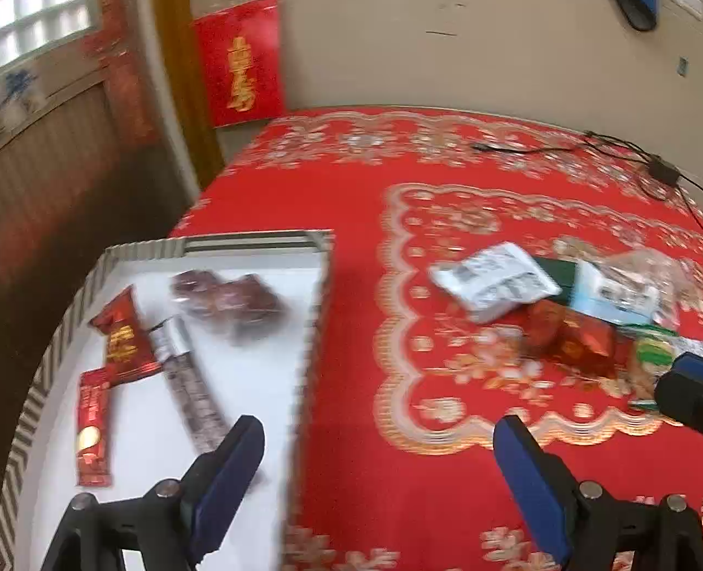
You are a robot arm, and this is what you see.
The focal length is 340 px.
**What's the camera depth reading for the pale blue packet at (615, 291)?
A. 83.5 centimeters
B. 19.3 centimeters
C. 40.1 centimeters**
B

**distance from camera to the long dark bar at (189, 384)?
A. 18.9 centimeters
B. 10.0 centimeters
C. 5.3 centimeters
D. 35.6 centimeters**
A

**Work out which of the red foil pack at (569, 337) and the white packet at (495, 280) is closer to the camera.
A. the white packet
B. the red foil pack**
B

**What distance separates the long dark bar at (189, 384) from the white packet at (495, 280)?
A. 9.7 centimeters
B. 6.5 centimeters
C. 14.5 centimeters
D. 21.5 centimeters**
D

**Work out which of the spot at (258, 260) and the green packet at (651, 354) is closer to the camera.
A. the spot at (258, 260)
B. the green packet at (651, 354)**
B

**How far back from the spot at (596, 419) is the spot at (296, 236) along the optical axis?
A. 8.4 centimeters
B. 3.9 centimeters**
A

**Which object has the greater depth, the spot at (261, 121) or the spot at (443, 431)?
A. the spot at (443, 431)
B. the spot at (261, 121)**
B

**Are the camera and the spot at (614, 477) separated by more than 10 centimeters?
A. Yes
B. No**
A

